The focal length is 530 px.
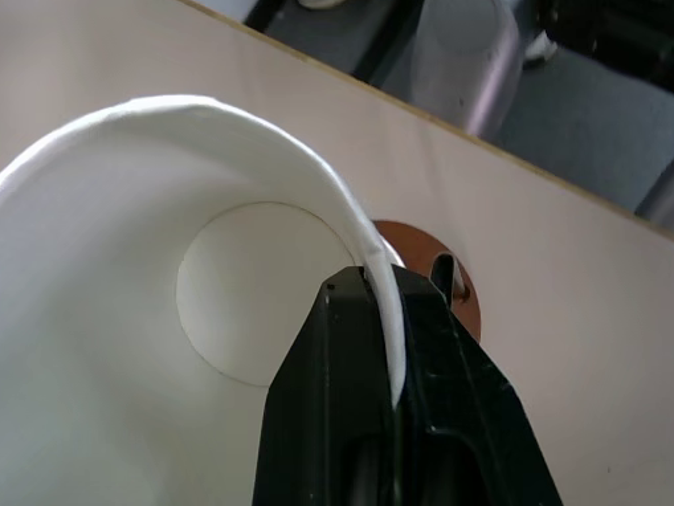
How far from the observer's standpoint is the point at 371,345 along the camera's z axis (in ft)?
0.214

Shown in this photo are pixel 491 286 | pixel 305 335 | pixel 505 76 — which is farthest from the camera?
pixel 505 76

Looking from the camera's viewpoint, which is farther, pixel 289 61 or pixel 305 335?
pixel 289 61

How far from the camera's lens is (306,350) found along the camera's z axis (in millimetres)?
66

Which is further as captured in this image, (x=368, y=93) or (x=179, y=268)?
(x=368, y=93)

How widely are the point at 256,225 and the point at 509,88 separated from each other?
1.212 feet

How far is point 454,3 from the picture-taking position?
16.23 inches

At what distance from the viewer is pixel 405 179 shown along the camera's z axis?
28.1 cm

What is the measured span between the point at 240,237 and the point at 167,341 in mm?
33

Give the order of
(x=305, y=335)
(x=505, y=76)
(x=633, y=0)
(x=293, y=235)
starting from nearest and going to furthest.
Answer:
1. (x=305, y=335)
2. (x=293, y=235)
3. (x=633, y=0)
4. (x=505, y=76)

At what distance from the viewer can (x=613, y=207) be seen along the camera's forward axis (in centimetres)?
25.6

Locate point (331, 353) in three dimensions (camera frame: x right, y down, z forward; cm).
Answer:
(-0.1, 1.2, 6.4)

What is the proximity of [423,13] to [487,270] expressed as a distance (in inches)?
10.66

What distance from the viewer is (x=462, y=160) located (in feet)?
0.902

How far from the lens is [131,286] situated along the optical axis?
4.81 inches

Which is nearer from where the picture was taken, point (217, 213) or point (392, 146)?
point (217, 213)

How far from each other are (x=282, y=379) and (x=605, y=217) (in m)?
0.237

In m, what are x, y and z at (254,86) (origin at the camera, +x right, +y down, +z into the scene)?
(-0.050, -0.102, 0.313)

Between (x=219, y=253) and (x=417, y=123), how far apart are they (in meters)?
0.181

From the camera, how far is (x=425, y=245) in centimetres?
26.6

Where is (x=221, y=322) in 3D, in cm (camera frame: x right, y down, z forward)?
(-3.1, 1.9, 13.9)

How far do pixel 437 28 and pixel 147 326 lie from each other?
390 mm

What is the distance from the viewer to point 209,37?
12.86 inches
